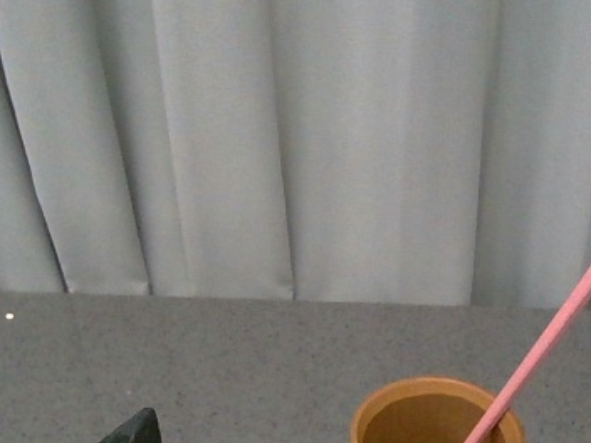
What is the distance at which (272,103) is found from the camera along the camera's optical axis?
55.8 centimetres

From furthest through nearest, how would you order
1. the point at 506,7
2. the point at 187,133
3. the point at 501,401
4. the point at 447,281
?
the point at 447,281, the point at 187,133, the point at 506,7, the point at 501,401

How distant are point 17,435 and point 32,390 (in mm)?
49

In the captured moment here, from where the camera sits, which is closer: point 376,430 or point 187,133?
point 376,430

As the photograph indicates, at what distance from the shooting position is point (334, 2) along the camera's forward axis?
526 millimetres

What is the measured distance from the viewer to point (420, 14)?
19.96 inches

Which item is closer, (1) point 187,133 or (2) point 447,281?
(1) point 187,133

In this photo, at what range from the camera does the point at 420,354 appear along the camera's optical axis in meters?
0.547

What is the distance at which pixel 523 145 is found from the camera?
57.1 cm

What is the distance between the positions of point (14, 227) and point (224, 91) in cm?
25.0

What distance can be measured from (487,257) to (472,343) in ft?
0.335

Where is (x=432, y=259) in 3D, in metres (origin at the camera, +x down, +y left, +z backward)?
(0.034, -0.125, -0.599)

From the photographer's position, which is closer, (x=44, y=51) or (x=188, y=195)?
(x=44, y=51)

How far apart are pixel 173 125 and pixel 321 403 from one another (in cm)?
25.3

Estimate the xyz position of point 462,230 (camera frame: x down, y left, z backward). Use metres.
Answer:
(0.008, -0.150, -0.590)

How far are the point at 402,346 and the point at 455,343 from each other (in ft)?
0.154

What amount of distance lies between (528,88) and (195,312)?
0.353m

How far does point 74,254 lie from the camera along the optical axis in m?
0.643

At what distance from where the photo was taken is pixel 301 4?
0.535 meters

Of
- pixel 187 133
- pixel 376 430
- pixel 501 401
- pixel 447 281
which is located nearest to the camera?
pixel 501 401

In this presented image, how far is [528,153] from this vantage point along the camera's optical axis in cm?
57.2

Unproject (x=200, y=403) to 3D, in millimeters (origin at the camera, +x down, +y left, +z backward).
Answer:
(140, 72, -512)

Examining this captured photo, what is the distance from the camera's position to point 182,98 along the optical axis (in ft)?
1.807
